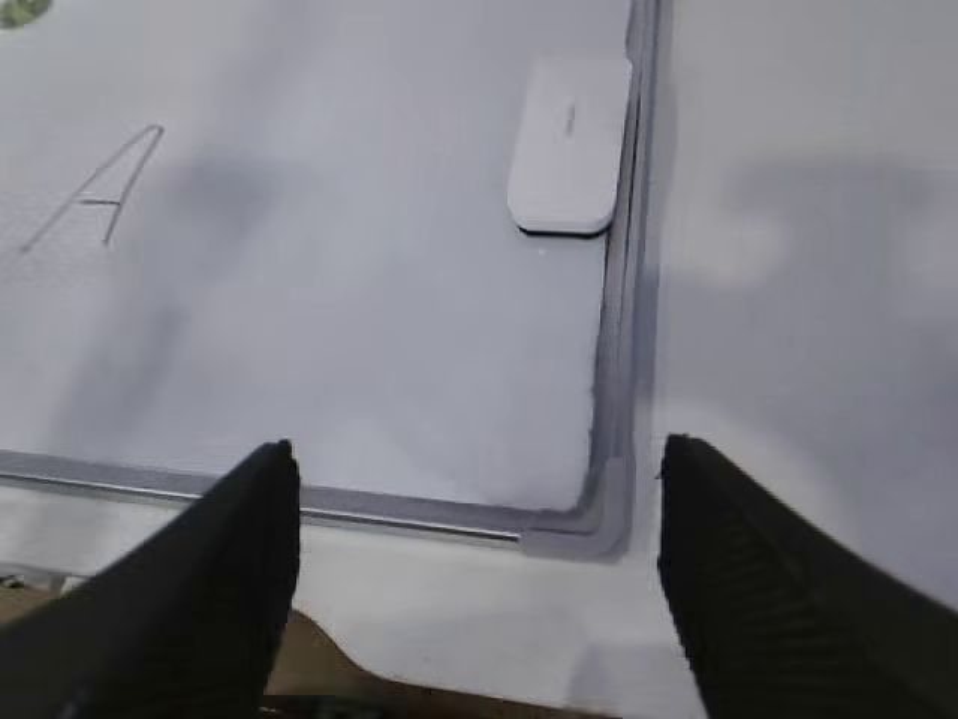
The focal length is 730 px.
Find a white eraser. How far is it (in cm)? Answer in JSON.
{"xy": [563, 179], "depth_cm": 41.7}
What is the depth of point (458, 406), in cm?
39.0
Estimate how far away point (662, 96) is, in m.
0.485
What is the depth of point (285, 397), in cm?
40.9
